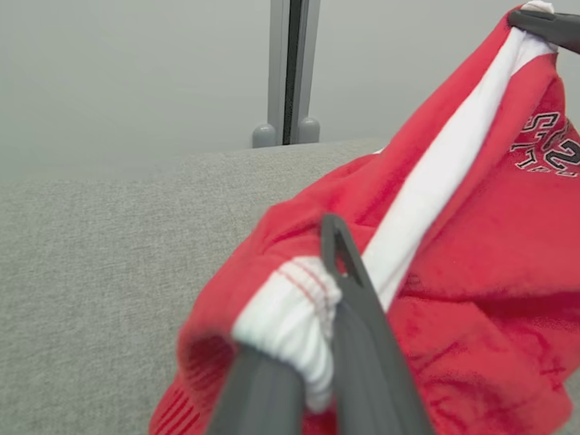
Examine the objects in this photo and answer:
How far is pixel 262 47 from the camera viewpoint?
60.1cm

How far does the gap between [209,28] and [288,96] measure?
174 millimetres

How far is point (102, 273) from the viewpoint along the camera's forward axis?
199 millimetres

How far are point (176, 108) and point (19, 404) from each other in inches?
21.00

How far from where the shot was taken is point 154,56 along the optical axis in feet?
1.854

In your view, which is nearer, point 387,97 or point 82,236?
point 82,236

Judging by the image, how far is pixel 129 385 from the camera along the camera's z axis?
149mm

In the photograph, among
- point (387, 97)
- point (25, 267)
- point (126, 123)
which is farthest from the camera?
point (387, 97)

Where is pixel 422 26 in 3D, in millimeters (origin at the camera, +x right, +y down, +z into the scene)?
(232, -335, 661)

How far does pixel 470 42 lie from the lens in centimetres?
70.5

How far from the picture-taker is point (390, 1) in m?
0.622

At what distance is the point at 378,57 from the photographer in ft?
2.203

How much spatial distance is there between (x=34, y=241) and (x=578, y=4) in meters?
0.979

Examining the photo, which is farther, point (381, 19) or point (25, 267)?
point (381, 19)

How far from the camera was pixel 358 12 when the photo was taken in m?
0.620

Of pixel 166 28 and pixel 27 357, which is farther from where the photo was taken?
pixel 166 28

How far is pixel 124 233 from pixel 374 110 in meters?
0.606

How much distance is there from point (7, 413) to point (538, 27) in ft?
1.041

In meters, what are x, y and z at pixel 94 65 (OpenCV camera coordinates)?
(-0.264, -0.207, 0.550)

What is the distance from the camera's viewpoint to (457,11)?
0.661 meters

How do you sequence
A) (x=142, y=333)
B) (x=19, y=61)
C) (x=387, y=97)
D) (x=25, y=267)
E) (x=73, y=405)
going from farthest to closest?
(x=387, y=97), (x=19, y=61), (x=25, y=267), (x=142, y=333), (x=73, y=405)

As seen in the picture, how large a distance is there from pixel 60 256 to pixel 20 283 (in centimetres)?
2.2

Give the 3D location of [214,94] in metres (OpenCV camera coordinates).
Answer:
(-0.117, -0.192, 0.621)
